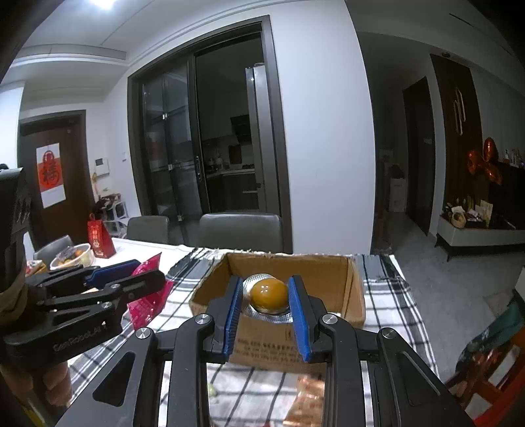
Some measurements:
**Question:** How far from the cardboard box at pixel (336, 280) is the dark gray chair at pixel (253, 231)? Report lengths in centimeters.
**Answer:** About 44.3cm

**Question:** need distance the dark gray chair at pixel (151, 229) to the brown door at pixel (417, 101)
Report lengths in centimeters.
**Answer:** About 328.2cm

